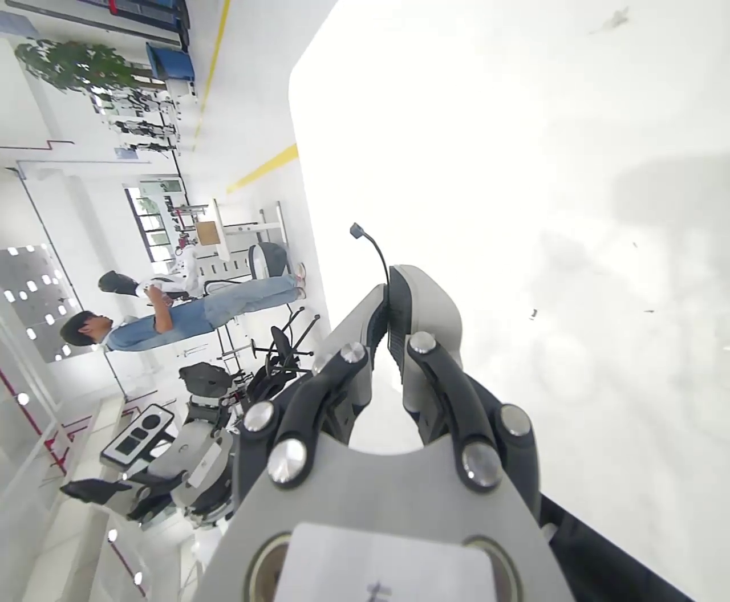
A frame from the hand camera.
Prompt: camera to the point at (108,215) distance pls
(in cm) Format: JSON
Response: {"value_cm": 484.1}

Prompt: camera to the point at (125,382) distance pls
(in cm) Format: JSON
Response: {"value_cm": 516.2}

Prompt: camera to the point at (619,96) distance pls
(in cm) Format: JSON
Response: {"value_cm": 16.0}

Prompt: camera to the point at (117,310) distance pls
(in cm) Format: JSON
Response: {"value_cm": 484.1}

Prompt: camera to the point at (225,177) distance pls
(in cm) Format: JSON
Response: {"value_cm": 402.2}

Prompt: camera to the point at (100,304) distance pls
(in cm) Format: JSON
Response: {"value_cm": 475.5}

